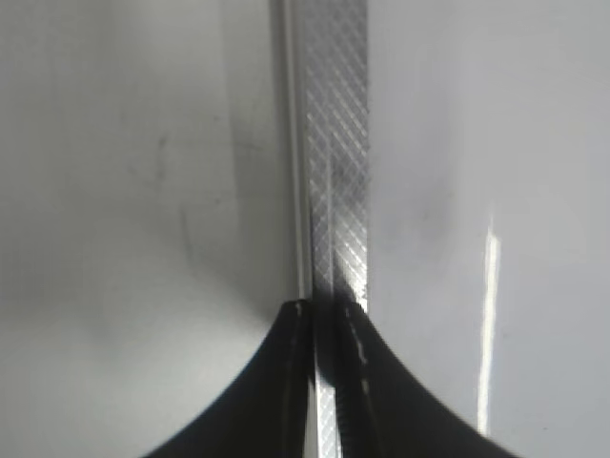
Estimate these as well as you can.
Query: depth from camera for pixel column 505, row 363
(Unit: m) Answer in JSON.
Result: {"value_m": 0.141}
Query: Checking: how far is pixel column 50, row 156 from my camera right now (m)? Answer in JSON.
Result: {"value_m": 0.100}
Query: Has pixel column 334, row 241 got more than 0.3 m of space between it and the camera? Answer in JSON.
Result: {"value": false}
Query: Judging from the image, how far is pixel column 340, row 315 from pixel column 420, row 426 (m)? Answer in JSON.
Result: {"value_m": 0.041}
Query: Give me the difference in range between pixel column 335, row 133 and pixel column 420, row 426, the first being farther. (Unit: m) Answer in JSON.
Result: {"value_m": 0.037}
Query: I'd like the distance from the camera to pixel column 340, row 315. (Unit: m) Answer in JSON.
Result: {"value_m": 0.107}
Query: What's the depth of pixel column 416, row 24 in this frame (m)? Answer in JSON.
Result: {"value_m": 0.108}
Query: what is distance between pixel column 416, row 24 and pixel column 50, row 156
(Unit: m) Answer in JSON.
Result: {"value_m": 0.086}
